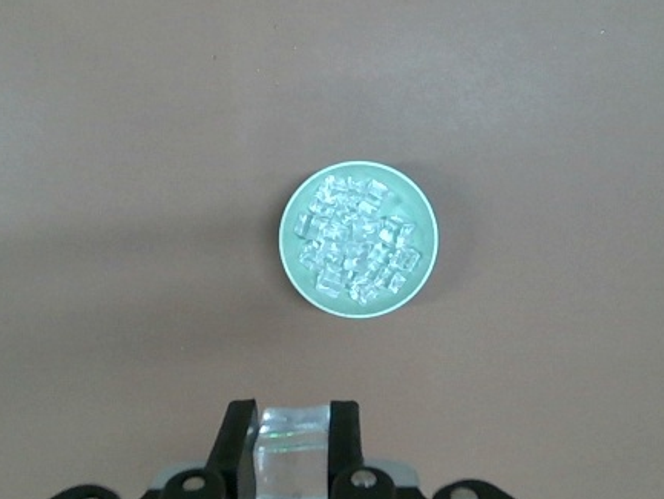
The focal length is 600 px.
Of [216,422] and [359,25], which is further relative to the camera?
[216,422]

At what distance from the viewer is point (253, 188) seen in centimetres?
55.0

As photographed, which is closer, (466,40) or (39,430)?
(466,40)

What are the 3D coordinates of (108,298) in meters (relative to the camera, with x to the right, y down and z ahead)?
(-0.215, 0.047, 0.571)

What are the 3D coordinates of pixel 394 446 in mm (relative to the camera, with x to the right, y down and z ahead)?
(62, 192, 592)

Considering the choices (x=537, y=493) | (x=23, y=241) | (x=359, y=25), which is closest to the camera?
(x=359, y=25)

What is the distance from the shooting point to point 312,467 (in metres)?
0.145

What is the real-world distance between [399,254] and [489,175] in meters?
0.112

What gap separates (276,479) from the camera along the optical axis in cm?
14.8

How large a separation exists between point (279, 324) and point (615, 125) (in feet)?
1.187

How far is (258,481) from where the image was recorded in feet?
0.490

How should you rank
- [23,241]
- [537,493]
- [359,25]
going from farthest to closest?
[537,493] > [23,241] > [359,25]

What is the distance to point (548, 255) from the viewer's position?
1.825ft

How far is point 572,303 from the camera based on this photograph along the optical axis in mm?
564

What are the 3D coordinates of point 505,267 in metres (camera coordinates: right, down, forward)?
(0.163, 0.017, 0.559)

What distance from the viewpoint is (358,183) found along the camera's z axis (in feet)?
1.738

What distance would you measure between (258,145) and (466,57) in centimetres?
20.5

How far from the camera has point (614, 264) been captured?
1.826 feet

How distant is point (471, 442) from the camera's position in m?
0.590

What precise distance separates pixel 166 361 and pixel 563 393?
386 mm

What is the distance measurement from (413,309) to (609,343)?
7.52 inches

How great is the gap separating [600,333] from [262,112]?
381 mm

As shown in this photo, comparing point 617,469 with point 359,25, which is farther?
point 617,469
